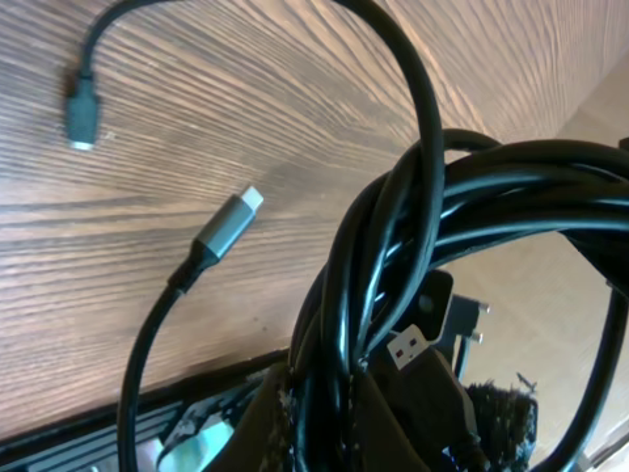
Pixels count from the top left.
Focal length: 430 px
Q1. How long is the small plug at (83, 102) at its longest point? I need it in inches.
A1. Around 1.3 inches long.

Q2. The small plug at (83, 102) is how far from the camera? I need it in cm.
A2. Roughly 17.5 centimetres from the viewpoint.

